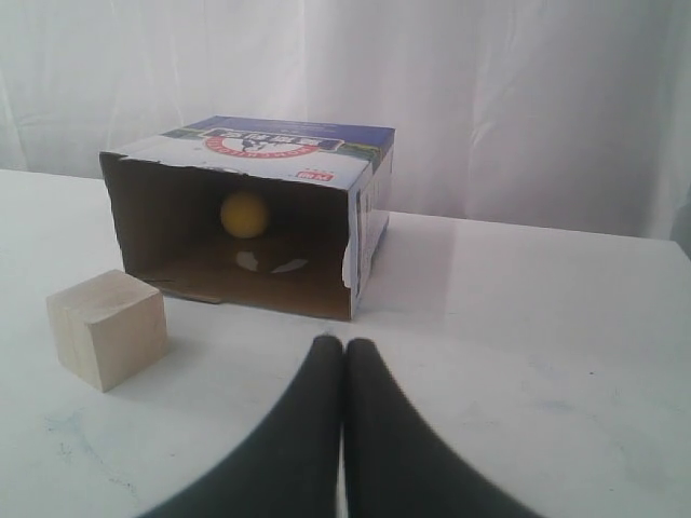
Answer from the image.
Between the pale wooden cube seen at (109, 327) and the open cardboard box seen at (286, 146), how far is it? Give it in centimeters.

25.7

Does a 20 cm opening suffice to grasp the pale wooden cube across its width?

Yes

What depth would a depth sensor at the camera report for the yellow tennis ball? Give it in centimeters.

65.5

